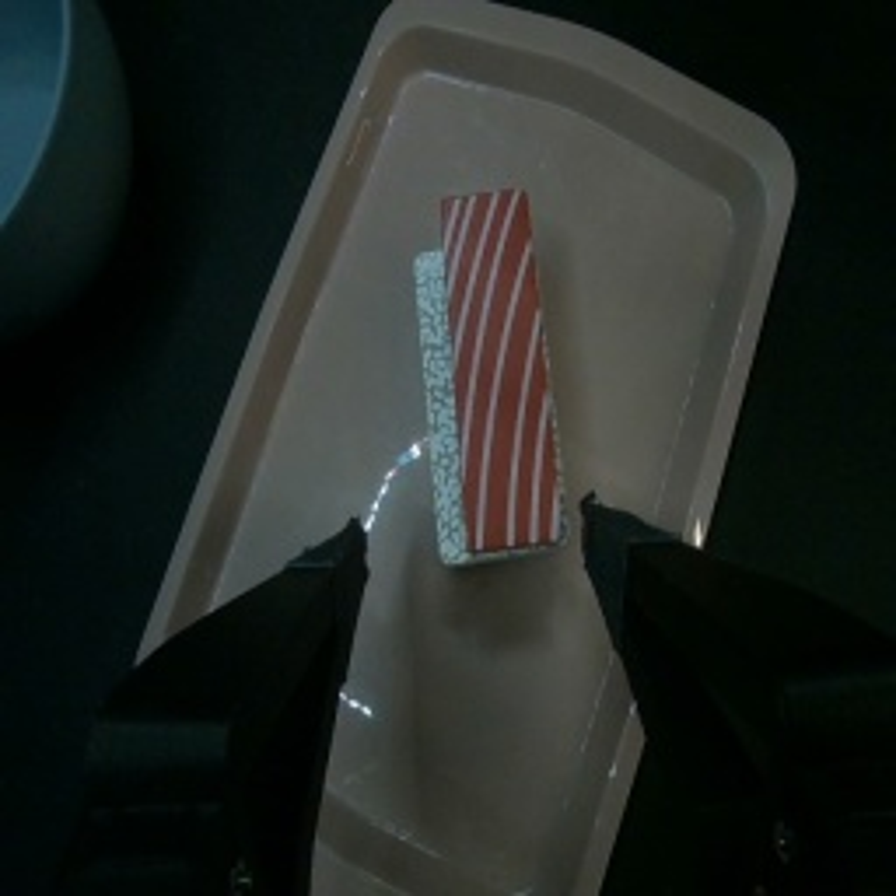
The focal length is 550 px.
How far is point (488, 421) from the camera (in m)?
0.153
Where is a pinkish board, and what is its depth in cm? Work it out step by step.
Pixel: (666, 250)
Opposite edges: (231, 394), (703, 538)
Apparent size = sqrt((703 - 231)^2 + (538 - 394)^2) = 493 px
Actual size: about 15.9 cm
Distance from the camera = focal length * actual size / apparent size = 550 * 15.9 / 493 = 17.7 cm
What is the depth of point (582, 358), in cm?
18.8
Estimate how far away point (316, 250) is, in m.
0.196
